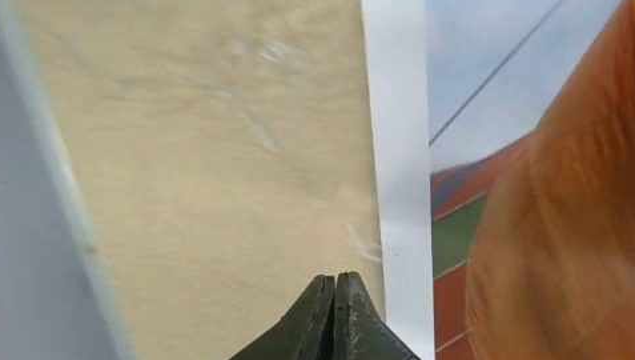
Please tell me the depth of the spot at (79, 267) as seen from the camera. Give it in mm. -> 271 millimetres.
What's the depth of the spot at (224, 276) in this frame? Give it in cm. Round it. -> The camera is 21 centimetres from the spot at (224, 276).
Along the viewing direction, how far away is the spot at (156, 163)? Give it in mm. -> The spot at (156, 163) sits about 193 millimetres away.
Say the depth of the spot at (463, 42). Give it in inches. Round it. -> That's 5 inches.
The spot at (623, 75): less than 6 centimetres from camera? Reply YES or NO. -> NO
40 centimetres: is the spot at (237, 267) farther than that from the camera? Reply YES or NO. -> NO
